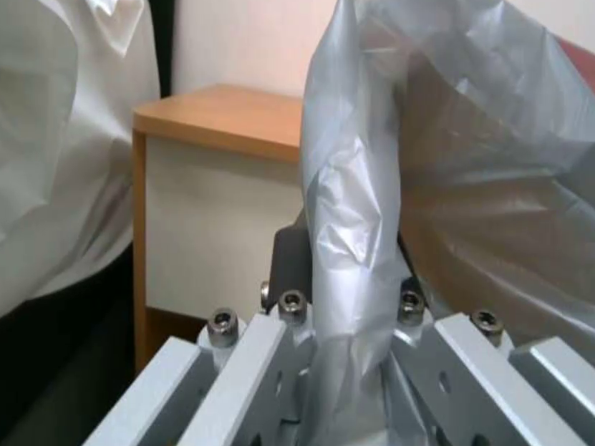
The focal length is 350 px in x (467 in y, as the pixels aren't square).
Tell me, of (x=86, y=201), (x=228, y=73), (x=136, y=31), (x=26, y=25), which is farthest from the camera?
(x=228, y=73)

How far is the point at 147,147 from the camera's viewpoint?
1.097ft

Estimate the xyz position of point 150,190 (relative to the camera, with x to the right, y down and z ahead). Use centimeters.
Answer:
(-14.6, -2.4, 34.6)

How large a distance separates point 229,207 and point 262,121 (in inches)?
3.33

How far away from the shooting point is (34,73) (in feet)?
0.60

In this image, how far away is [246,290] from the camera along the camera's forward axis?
367 millimetres

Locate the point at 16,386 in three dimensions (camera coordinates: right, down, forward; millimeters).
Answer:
(-277, 121, 345)

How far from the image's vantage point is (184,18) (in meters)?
0.60

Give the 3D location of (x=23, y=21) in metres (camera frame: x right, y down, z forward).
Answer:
(-0.129, -0.071, 0.162)

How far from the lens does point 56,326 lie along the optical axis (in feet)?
1.28

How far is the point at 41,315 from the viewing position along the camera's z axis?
0.36 m

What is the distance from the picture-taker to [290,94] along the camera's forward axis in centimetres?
62.8

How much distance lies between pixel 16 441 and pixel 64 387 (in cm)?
6.8

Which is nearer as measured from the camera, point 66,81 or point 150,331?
point 66,81

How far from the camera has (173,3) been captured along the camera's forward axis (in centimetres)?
58.9

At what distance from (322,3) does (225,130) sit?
1.199ft

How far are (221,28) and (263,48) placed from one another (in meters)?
0.08

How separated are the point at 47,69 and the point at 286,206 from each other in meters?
0.20

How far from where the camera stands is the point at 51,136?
20.4 cm

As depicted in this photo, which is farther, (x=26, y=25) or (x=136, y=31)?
(x=136, y=31)

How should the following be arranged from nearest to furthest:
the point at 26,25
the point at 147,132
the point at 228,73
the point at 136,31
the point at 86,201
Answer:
1. the point at 26,25
2. the point at 147,132
3. the point at 86,201
4. the point at 136,31
5. the point at 228,73

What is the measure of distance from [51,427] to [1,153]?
339 millimetres

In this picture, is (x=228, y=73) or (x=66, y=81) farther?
(x=228, y=73)
